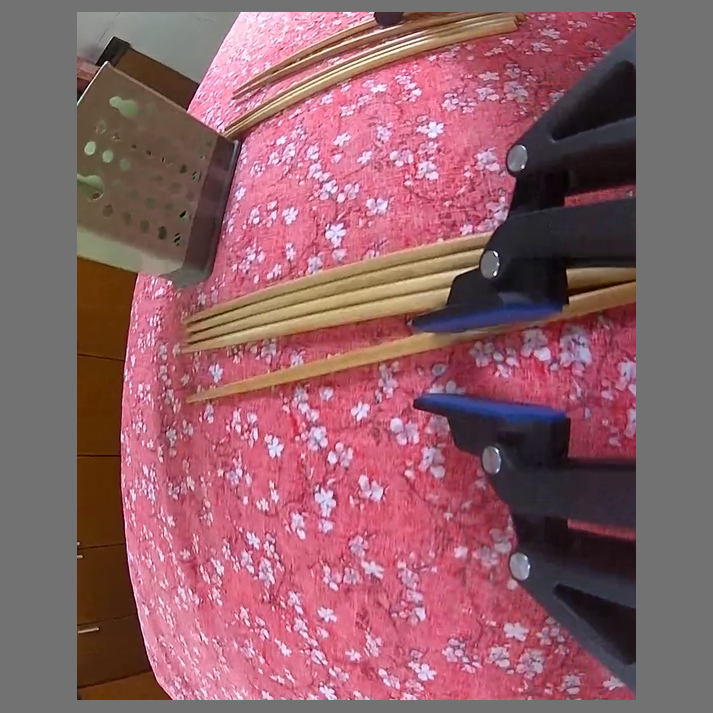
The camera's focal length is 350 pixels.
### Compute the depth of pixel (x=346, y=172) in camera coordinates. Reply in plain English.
The distance between the lens and pixel (x=346, y=172) is 0.168 m.

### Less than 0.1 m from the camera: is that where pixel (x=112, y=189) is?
No.

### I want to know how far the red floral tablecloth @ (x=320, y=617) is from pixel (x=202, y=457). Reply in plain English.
The straight-line distance between the red floral tablecloth @ (x=320, y=617) and pixel (x=202, y=457) is 0.121 m.

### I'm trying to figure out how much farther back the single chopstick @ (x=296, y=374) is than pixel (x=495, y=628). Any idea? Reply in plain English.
Behind pixel (x=495, y=628), at a greater camera distance, sits the single chopstick @ (x=296, y=374), by 0.068 m.

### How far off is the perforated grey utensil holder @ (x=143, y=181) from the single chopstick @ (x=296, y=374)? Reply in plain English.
The real-world distance between the single chopstick @ (x=296, y=374) and the perforated grey utensil holder @ (x=143, y=181) is approximately 0.161 m.

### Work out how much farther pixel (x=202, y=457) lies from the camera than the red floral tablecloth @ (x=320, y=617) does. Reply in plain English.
Relative to the red floral tablecloth @ (x=320, y=617), pixel (x=202, y=457) is further back by 0.063 m.

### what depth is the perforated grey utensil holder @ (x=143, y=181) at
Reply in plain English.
From where the picture was taken, the perforated grey utensil holder @ (x=143, y=181) is about 0.174 m away.

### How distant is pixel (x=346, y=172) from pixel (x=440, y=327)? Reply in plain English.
The distance separating pixel (x=440, y=327) and pixel (x=346, y=172) is roughly 0.109 m.

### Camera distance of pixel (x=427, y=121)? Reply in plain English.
The camera's distance to pixel (x=427, y=121) comes out to 0.146 m.

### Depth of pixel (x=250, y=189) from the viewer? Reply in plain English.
Seen from the camera, pixel (x=250, y=189) lies at a depth of 0.213 m.

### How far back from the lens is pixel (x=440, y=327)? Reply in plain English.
Relative to the camera, pixel (x=440, y=327) sits at a depth of 0.112 m.

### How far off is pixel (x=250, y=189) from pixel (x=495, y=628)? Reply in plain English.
The estimated distance from pixel (x=250, y=189) to pixel (x=495, y=628) is 0.277 m.

